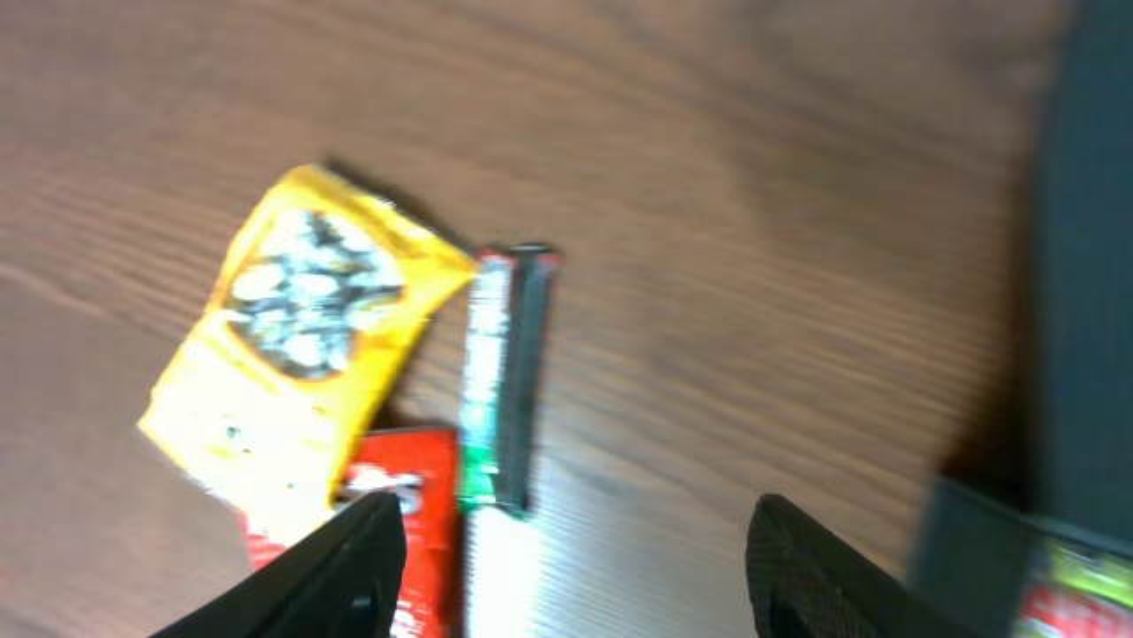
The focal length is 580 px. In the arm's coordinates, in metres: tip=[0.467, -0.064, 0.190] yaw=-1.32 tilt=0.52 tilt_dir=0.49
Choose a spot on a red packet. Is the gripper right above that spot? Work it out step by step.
Red packet: pixel (402, 463)
Going straight down, the gripper lands at: (622, 406)
Gap right in the picture ≈ -0.109 m
Gap up in the picture ≈ -0.029 m
Picture right, in the arm's axes = (cos(yaw), sin(yaw)) = (cos(-1.32), sin(-1.32)) = (0.248, -0.969)
Picture up, in the arm's axes = (-sin(yaw), cos(yaw)) = (0.969, 0.248)
Move = gap right × picture right + gap up × picture up = -0.109 × (0.248, -0.969) + (-0.029) × (0.969, 0.248) = (-0.055, 0.098) m
Target = tip + move = (0.467, -0.064) + (-0.055, 0.098) = (0.412, 0.034) m
Distance to move = √((-0.055)² + 0.098²) = 0.112 m
Lined up (within 0.02 m)? 0.112 ≥ 0.02, so no
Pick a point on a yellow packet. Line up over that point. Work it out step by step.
Yellow packet: pixel (340, 273)
Going straight down, the gripper lands at: (622, 406)
Gap right in the picture ≈ -0.134 m
Gap up in the picture ≈ 0.064 m
Picture right, in the arm's axes = (cos(yaw), sin(yaw)) = (cos(-1.32), sin(-1.32)) = (0.248, -0.969)
Picture up, in the arm's axes = (-sin(yaw), cos(yaw)) = (0.969, 0.248)
Move = gap right × picture right + gap up × picture up = -0.134 × (0.248, -0.969) + 0.064 × (0.969, 0.248) = (0.029, 0.146) m
Target = tip + move = (0.467, -0.064) + (0.029, 0.146) = (0.496, 0.082) m
Distance to move = √(0.029² + 0.146²) = 0.149 m
Lined up before moving (within 0.02 m)? 0.149 ≥ 0.02, so no
